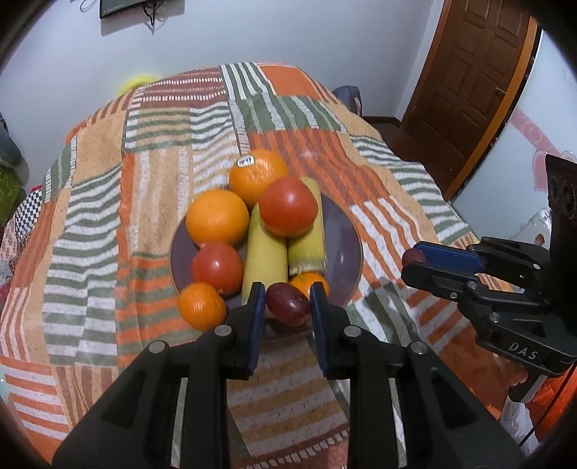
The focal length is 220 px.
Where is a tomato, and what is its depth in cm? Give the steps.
Pixel: (287, 204)
Endpoints: (270, 184), (305, 233)
Size in the image = sqrt((305 - 270)^2 + (233 - 184)^2) = 60 px
Real size: about 4.9 cm
Distance from the camera = focal length * real size / size in the image = 220 * 4.9 / 60 = 18.0 cm
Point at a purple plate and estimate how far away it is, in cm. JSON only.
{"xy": [341, 235], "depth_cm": 23.2}
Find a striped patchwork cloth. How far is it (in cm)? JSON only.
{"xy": [257, 103], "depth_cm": 36.5}
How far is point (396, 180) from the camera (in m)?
0.31
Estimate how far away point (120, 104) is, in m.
0.28
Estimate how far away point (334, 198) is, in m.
0.28
